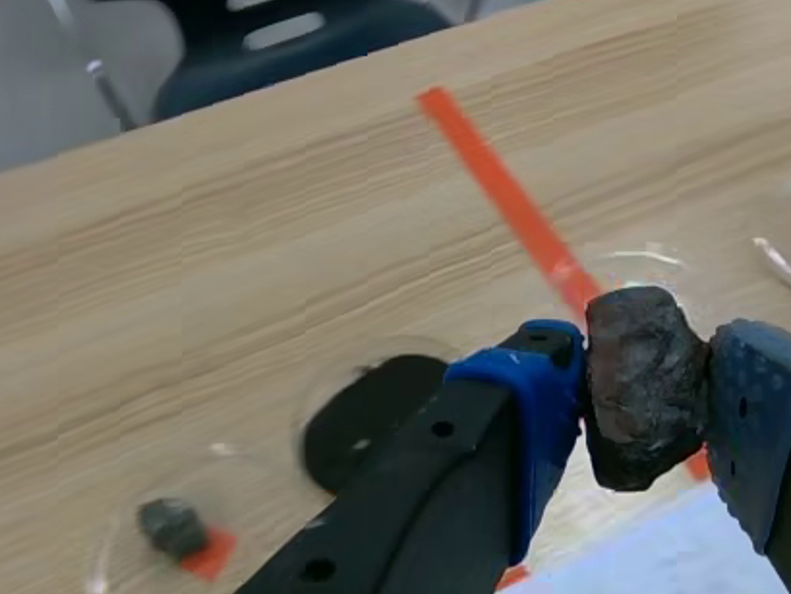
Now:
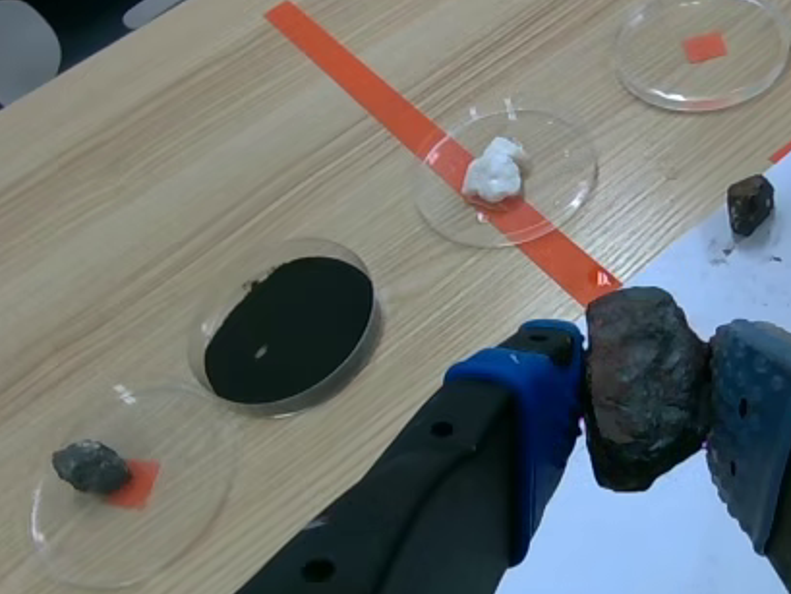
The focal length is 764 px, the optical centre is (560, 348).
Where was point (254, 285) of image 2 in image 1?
[365, 370]
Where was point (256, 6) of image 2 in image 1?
[409, 85]
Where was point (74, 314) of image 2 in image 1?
[179, 355]
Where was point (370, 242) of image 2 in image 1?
hidden
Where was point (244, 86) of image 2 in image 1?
[386, 162]
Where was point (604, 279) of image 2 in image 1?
hidden
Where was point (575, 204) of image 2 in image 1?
hidden
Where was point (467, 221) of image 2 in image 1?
hidden
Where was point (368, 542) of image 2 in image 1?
on the gripper
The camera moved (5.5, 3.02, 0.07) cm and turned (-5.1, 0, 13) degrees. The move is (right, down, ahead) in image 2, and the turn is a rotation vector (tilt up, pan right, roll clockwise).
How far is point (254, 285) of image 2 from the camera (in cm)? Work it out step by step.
In image 1: (365, 370)
Lens distortion: small
Corrected for the turn = (365, 370) rotated by (5.1, 0, -13) degrees = (367, 346)
Shift in x = 367 − 254 = 113 px
Pixels from centre = 367 − 560 = -193 px
Depth = (focal length × move right − pixels from centre × move ahead) / shift = (764 × 5.5 − (-193) × 0.07) / 113 = (4202 − (-13.51)) / 113 = 4215.51 / 113 = 37.3 cm
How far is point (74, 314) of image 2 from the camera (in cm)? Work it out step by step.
In image 1: (179, 355)
Lens distortion: small
Corrected for the turn = (179, 355) rotated by (5.1, 0, -13) degrees = (183, 373)
Shift in x = 183 − 74 = 109 px
Pixels from centre = 183 − 560 = -377 px
Depth = (focal length × move right − pixels from centre × move ahead) / shift = (764 × 5.5 − (-377) × 0.07) / 109 = (4202 − (-26.39)) / 109 = 4228.39 / 109 = 38.8 cm
